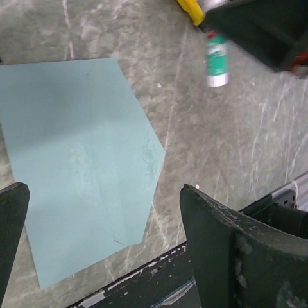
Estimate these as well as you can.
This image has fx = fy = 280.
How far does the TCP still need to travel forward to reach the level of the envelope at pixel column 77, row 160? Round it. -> 10 centimetres
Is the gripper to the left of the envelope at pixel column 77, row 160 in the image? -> no
